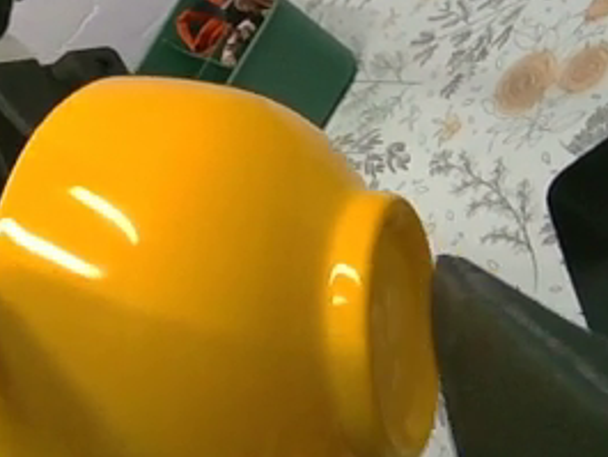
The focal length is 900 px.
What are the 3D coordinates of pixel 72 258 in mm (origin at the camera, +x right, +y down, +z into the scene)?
(-38, 5, 145)

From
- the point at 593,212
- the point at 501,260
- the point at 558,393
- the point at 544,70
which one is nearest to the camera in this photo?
the point at 558,393

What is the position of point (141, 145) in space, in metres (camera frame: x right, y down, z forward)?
(-0.029, -0.014, 0.155)

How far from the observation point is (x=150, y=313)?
5.65 inches

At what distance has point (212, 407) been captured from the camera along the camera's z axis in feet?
0.480

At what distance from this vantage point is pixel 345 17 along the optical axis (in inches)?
28.04

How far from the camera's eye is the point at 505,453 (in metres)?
0.121

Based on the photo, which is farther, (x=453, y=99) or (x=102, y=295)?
(x=453, y=99)

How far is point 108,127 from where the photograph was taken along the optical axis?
0.159m

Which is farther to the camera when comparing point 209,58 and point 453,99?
point 209,58

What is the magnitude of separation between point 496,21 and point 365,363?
43.4 centimetres

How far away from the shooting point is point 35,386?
0.146 metres

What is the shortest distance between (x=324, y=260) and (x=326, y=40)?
1.642ft

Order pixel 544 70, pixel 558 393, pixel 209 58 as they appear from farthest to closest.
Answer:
pixel 209 58, pixel 544 70, pixel 558 393

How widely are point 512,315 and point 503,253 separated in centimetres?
33.7

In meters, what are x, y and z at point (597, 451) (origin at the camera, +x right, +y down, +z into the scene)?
(0.029, 0.022, 0.095)

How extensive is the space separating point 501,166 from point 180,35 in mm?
403

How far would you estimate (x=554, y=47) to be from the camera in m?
0.492

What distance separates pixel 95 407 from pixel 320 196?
0.052 metres

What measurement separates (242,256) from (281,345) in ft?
0.052

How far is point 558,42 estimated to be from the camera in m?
0.489

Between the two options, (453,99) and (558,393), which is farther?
(453,99)

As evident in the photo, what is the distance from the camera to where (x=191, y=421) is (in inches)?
5.75
